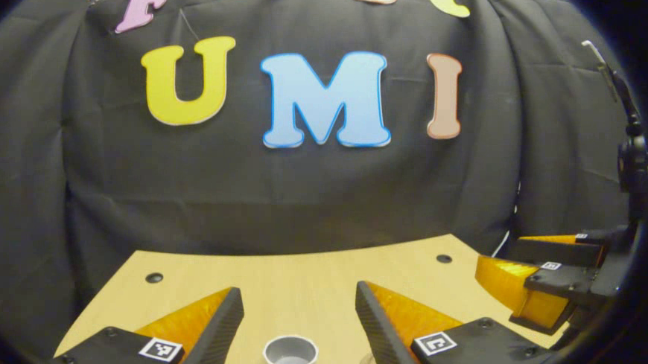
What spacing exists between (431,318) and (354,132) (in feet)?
1.994

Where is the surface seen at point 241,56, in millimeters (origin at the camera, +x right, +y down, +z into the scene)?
(-227, -413, 562)

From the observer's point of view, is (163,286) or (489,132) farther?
(489,132)

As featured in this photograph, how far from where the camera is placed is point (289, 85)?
601 mm

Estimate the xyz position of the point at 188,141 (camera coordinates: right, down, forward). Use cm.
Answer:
(-39.4, -13.7, 59.8)

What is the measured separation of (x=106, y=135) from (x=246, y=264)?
2.270 ft

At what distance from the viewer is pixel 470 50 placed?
61.6 cm

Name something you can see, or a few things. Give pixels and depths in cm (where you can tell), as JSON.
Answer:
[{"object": "cup", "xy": [290, 358]}, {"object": "worktop", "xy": [295, 272], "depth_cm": 58.7}]

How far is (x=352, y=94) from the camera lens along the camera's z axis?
0.624m

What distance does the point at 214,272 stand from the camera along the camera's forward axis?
0.536m

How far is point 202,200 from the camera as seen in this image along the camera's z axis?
0.643 m

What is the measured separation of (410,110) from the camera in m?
0.650

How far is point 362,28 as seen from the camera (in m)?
0.577

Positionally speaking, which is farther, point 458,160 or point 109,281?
point 458,160

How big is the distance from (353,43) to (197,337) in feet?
2.519

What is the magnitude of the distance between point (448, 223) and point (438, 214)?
76 mm

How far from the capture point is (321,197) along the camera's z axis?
688 millimetres
